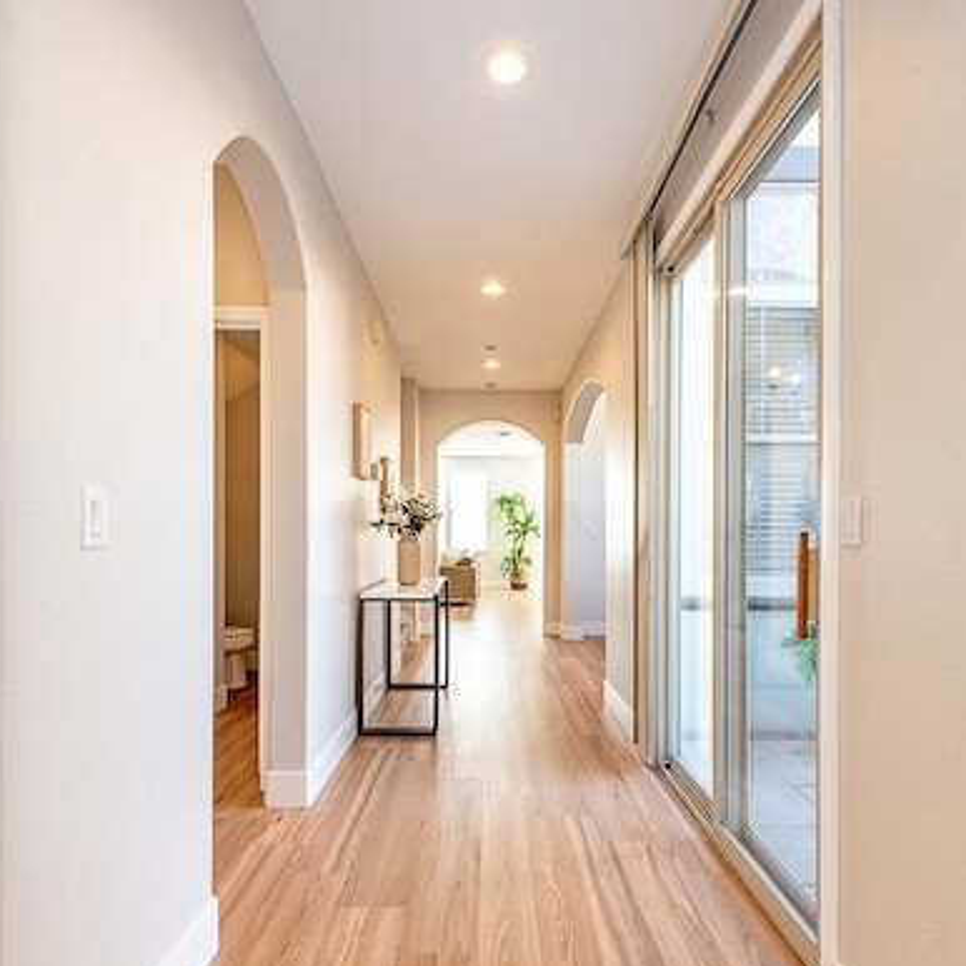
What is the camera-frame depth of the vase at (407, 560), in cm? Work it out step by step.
Opposite edges: (409, 534), (409, 587)
True size across the line of sight ~ 33.3 cm
Size in the image = 587 - 534 = 53 px
Focal length ~ 730 px
Distance from the camera = focal length * true size / size in the image = 730 * 33.3 / 53 = 458.7 cm
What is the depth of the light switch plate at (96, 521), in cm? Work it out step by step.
Opposite edges: (95, 486), (94, 549)
True size across the line of sight ~ 11.8 cm
Size in the image = sqrt((95 - 94)**2 + (549 - 486)**2) = 63 px
Distance from the camera = focal length * true size / size in the image = 730 * 11.8 / 63 = 136.7 cm
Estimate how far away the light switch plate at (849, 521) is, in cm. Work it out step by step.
Opposite edges: (851, 495), (851, 547)
True size across the line of sight ~ 11.2 cm
Size in the image = 547 - 495 = 52 px
Distance from the camera = focal length * true size / size in the image = 730 * 11.2 / 52 = 157.2 cm
